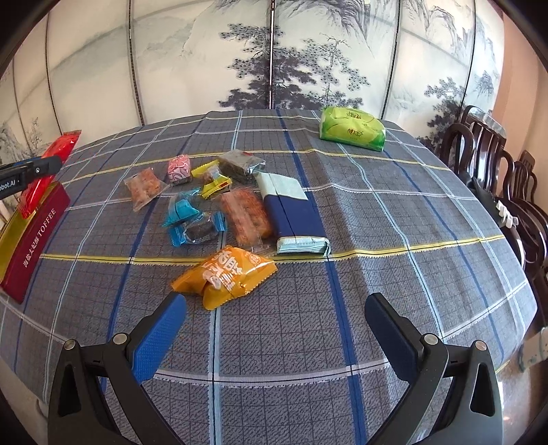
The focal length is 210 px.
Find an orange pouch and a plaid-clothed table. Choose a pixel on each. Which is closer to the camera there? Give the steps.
Orange pouch: pixel (226, 274), depth ≈ 14.8 cm
Plaid-clothed table: pixel (377, 239), depth ≈ 21.7 cm
Comparison: 14.8 < 21.7
Answer: orange pouch
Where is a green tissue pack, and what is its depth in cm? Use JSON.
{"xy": [353, 131], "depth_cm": 36.0}
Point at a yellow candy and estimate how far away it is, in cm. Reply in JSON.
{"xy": [214, 183], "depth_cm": 25.6}
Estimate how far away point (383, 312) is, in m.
0.082
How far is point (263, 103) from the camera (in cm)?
64.2
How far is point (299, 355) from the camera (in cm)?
14.0
